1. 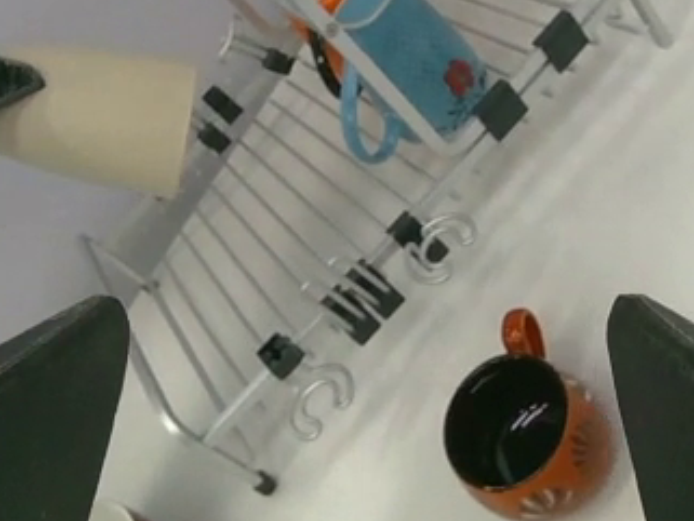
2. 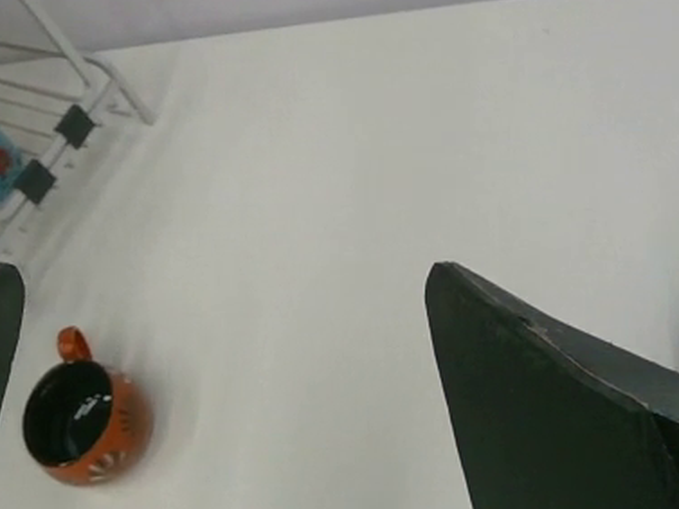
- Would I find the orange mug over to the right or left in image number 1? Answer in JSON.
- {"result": "right"}
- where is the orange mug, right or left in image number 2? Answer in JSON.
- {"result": "left"}
